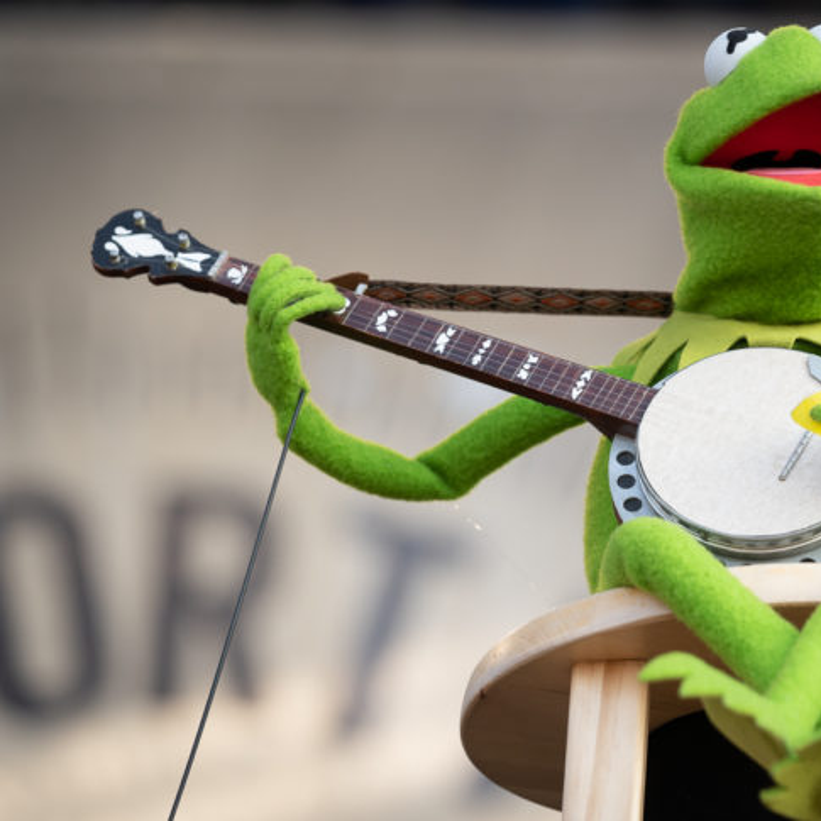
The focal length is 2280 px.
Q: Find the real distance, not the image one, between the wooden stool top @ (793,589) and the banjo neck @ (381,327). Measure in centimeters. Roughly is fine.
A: 32 cm
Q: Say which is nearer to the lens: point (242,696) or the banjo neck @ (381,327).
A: The banjo neck @ (381,327)
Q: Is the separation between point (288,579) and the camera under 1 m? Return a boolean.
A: False
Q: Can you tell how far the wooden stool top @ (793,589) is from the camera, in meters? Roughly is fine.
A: 1.22 m
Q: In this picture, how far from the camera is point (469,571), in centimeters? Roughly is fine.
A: 191 cm
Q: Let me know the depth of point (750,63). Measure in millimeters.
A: 1405 mm
